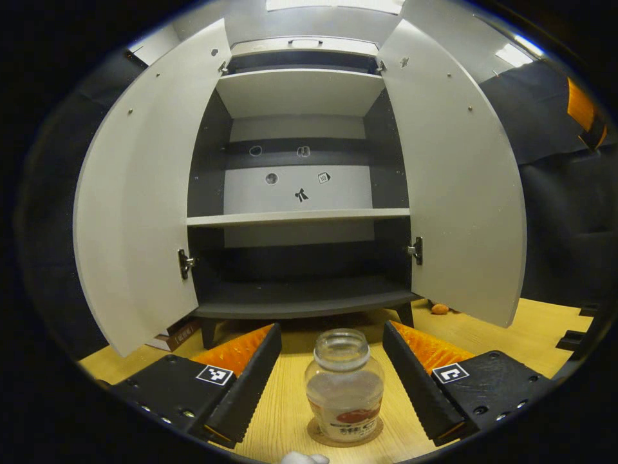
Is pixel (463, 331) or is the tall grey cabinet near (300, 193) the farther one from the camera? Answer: the tall grey cabinet near (300, 193)
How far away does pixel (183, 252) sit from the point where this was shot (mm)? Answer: 323 millimeters
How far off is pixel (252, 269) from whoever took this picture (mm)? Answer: 614 millimeters
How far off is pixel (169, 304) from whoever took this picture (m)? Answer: 0.254 meters
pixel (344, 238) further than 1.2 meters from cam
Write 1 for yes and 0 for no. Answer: 0
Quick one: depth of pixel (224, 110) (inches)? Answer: 19.6 inches
